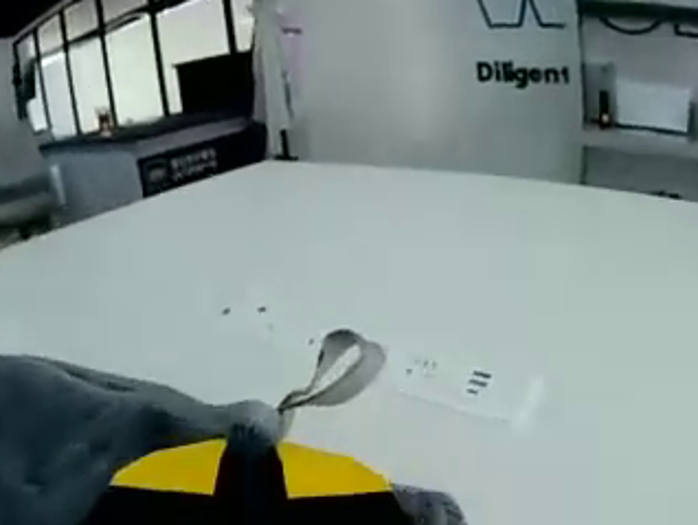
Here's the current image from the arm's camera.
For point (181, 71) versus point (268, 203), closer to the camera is point (268, 203).
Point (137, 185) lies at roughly 209cm from the camera.
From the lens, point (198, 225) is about 67cm away.
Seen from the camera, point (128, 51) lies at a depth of 421cm.
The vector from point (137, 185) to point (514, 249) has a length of 202cm.
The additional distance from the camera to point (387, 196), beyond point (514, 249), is 24cm.
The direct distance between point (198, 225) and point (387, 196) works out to 31cm.
